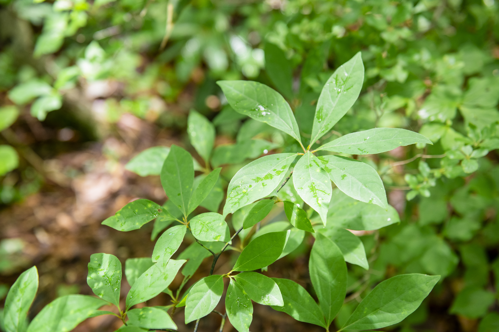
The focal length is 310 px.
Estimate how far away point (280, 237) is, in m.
0.228
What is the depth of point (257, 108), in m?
0.253
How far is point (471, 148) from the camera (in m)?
0.279
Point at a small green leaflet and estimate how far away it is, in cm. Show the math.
Location: (374, 141)
Edge pixels: (317, 149), (430, 141)
Apparent size = sqrt((430 - 317)^2 + (149 - 141)^2) = 113 px
Real size ≈ 7.8 cm
Distance = focal length * real size / apparent size = 310 * 7.8 / 113 = 21.4 cm
